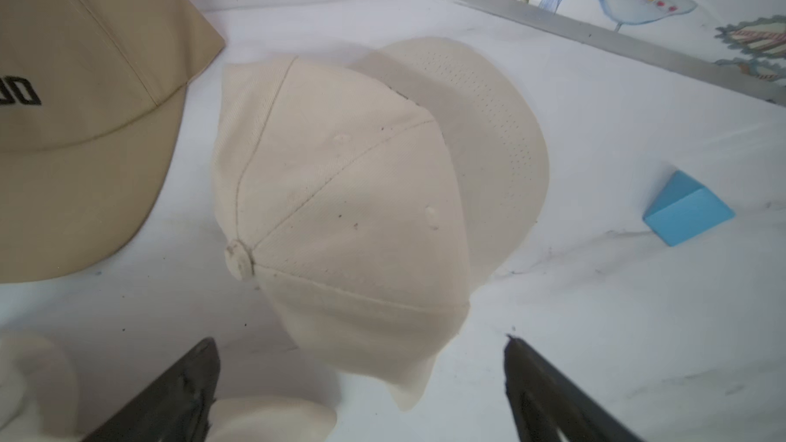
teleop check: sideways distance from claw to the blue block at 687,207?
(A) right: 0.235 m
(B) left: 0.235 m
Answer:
A
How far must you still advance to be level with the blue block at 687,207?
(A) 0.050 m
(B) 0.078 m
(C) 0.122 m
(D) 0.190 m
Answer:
C
